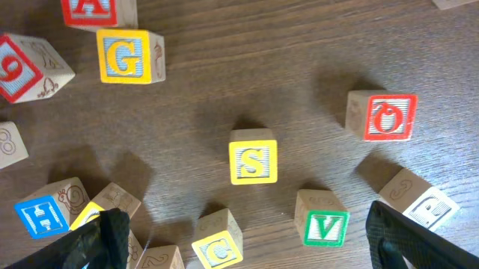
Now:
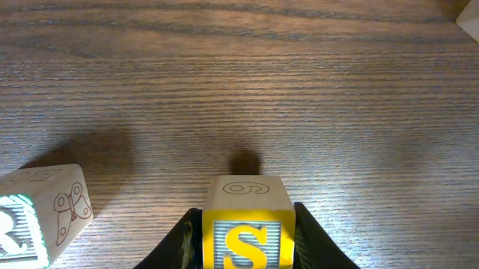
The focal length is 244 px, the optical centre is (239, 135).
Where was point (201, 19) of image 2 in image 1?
out of view
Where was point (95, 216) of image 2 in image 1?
out of view
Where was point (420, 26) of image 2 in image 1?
out of view
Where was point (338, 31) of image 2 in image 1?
out of view
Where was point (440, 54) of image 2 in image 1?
out of view
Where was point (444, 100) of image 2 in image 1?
out of view
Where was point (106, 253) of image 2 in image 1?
out of view
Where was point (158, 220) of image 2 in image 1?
out of view
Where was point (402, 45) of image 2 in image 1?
out of view
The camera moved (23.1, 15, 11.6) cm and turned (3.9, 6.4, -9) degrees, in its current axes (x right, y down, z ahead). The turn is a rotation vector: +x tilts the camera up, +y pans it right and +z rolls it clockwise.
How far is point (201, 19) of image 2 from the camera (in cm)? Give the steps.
In image 1: out of view, so can't triangulate
Depth by eye ~ 10.3 cm
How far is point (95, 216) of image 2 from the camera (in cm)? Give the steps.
In image 1: out of view, so can't triangulate
Depth by eye ~ 11.9 cm
